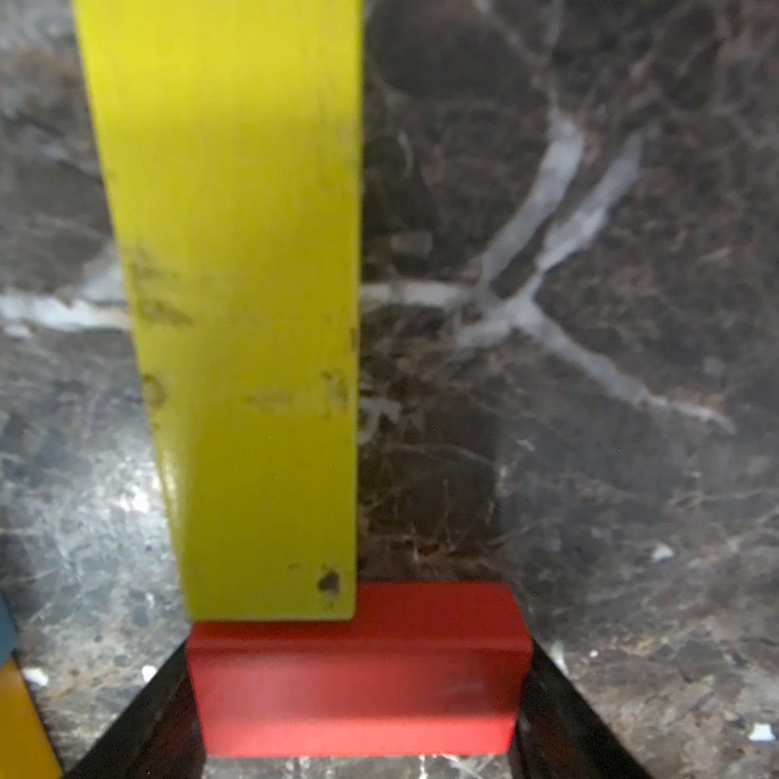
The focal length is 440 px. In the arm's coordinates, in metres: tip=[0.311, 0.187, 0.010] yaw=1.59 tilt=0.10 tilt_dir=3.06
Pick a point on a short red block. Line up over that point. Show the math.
Short red block: pixel (358, 675)
Where the gripper would land: (356, 647)
Gap right in the picture: about 0.000 m
Gap up in the picture: about 0.011 m, ignoring height (the point only appears below the landing spot because of the viewpoint)
Picture right, in the arm's axes = (cos(yaw), sin(yaw)) = (cos(1.59), sin(1.59)) = (-0.019, 1.000)
Picture up, in the arm's axes = (-sin(yaw), cos(yaw)) = (-1.000, -0.019)
Move = gap right * picture right + gap up * picture up = 0.000 * (-0.019, 1.000) + 0.011 * (-1.000, -0.019) = (-0.011, 0.000) m
Goal = tip + move = (0.311, 0.187) + (-0.011, 0.000) = (0.300, 0.187) m
Length of the move = sqrt((-0.011)^2 + 0.000^2) = 0.011 m
Lined up to begin with (within 0.02 m)? 0.011 < 0.02, so yes
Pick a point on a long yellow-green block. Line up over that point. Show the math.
Long yellow-green block: pixel (241, 303)
Where the gripper would land: (356, 647)
Gap right in the picture: about -0.015 m
Gap up in the picture: about 0.072 m
Picture right, in the arm's axes = (cos(yaw), sin(yaw)) = (cos(1.59), sin(1.59)) = (-0.019, 1.000)
Picture up, in the arm's axes = (-sin(yaw), cos(yaw)) = (-1.000, -0.019)
Move = gap right * picture right + gap up * picture up = -0.015 * (-0.019, 1.000) + 0.072 * (-1.000, -0.019) = (-0.072, -0.016) m
Goal = tip + move = (0.311, 0.187) + (-0.072, -0.016) = (0.239, 0.171) m
Length of the move = sqrt((-0.072)^2 + (-0.016)^2) = 0.074 m
Lined up to begin with (within 0.02 m)? 0.074 >= 0.02, so no
